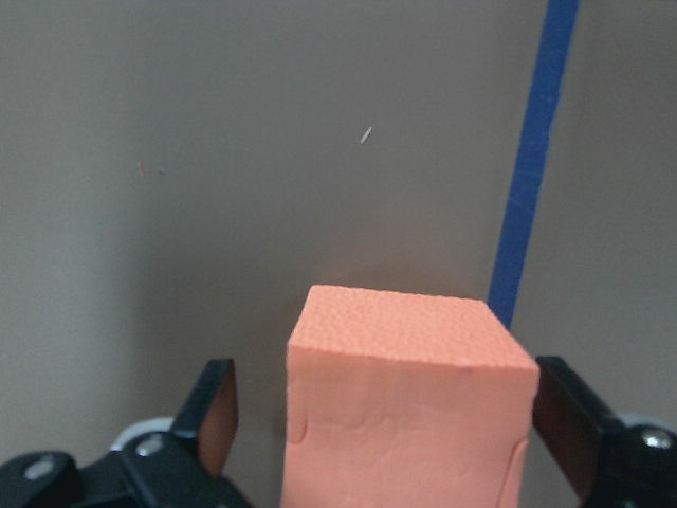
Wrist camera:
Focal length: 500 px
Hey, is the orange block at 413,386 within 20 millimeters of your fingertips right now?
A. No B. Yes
A
